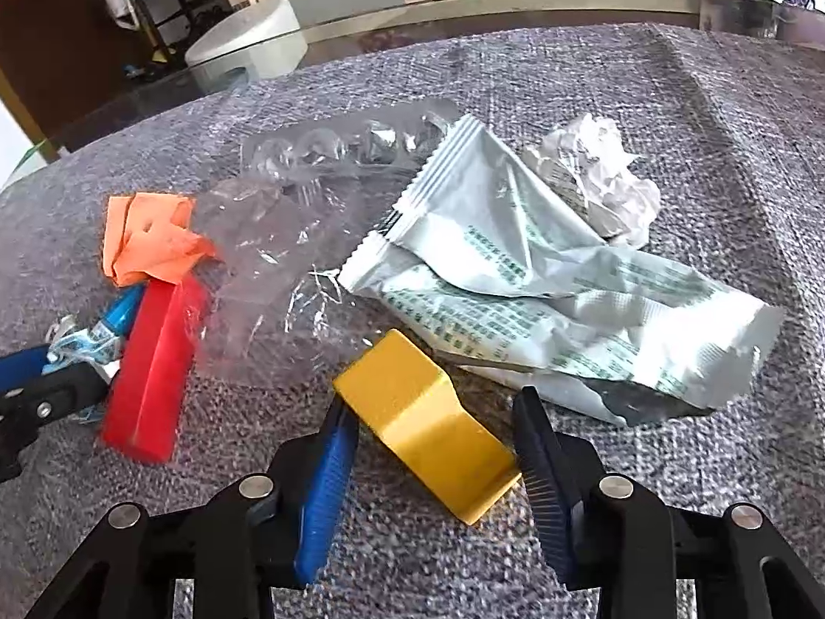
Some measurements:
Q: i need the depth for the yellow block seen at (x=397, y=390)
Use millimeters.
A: 97 millimeters.
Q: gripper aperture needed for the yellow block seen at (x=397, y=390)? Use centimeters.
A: 1.8 centimeters.
